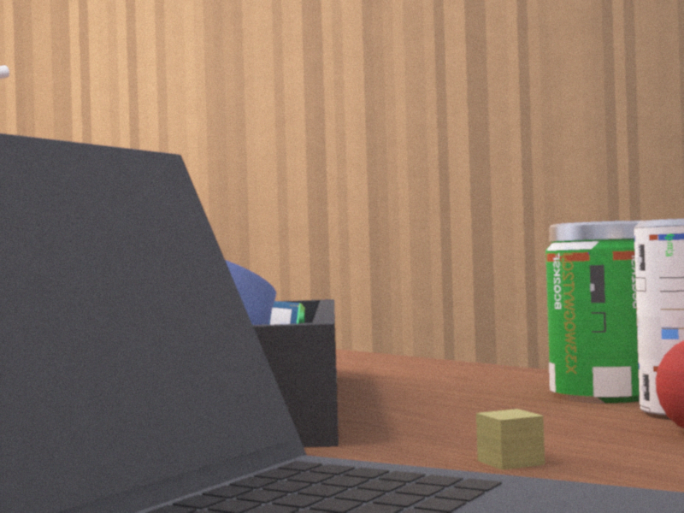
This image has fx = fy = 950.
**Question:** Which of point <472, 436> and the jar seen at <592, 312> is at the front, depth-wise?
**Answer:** Point <472, 436>

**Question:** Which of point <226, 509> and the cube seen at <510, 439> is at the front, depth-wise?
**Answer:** Point <226, 509>

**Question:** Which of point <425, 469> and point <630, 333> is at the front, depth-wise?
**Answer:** Point <425, 469>

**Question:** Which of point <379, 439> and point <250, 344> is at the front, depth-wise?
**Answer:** Point <250, 344>

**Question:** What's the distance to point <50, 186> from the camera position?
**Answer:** 17.5 in

